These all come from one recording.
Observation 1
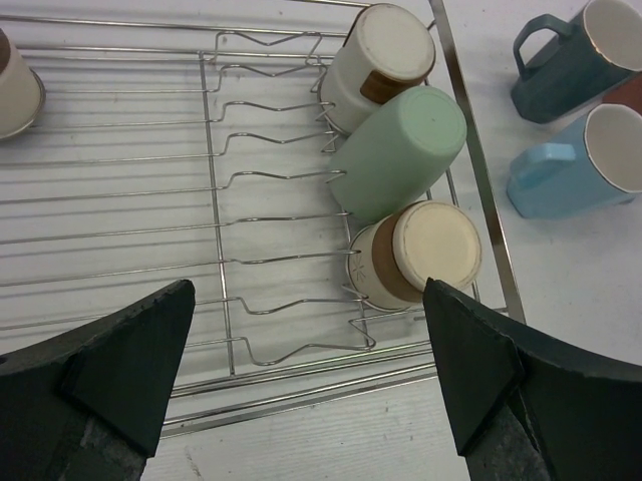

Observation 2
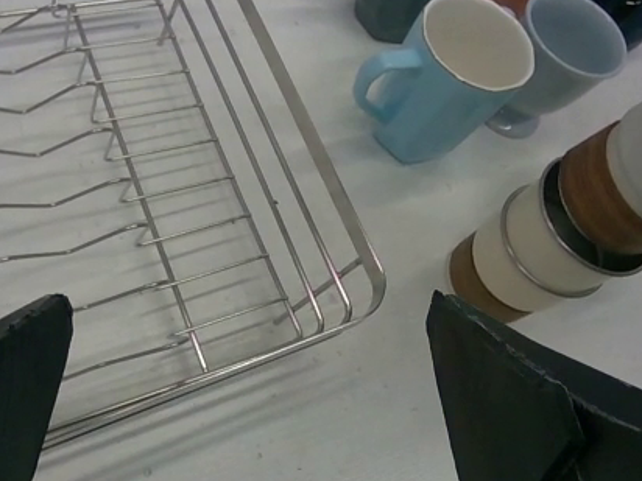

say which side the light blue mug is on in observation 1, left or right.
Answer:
Right.
